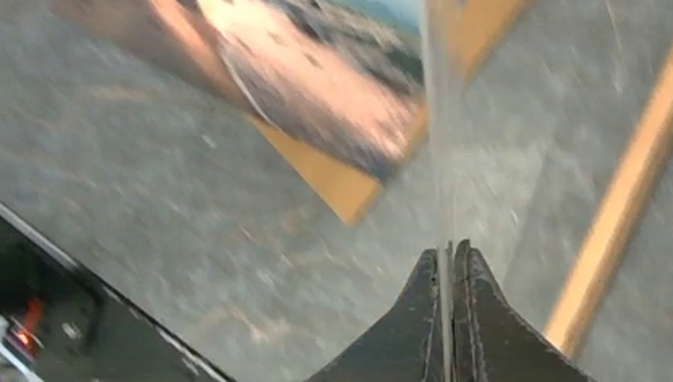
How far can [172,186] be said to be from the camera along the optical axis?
61.9cm

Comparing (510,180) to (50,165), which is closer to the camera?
(510,180)

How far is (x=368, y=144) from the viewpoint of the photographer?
0.506 meters

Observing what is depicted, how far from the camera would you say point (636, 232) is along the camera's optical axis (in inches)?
15.97

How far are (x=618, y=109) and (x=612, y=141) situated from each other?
0.021 m

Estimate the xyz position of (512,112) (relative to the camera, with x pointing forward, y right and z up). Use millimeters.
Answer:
(451, 116, 52)

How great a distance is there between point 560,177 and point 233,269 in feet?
0.910

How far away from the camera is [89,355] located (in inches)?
26.38

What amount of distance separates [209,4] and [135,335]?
0.948 feet

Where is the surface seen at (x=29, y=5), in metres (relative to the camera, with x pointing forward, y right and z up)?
(0.721, -0.285, 0.176)

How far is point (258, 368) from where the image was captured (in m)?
0.569

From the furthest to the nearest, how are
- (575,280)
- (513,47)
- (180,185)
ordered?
(180,185) → (513,47) → (575,280)

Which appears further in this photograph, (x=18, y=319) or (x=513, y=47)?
(x=18, y=319)

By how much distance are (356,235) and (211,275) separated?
14.4cm

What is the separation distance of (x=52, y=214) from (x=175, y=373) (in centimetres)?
20.3

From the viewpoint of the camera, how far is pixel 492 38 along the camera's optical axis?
17.88 inches

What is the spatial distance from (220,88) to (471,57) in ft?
0.715

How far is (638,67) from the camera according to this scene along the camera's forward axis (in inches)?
15.92

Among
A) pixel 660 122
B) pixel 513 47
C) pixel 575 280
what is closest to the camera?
pixel 660 122

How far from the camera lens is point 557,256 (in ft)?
1.422

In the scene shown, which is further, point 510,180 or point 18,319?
point 18,319

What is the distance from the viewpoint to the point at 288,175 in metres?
0.552

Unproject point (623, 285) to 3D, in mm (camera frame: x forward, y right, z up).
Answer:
(410, 177, -59)
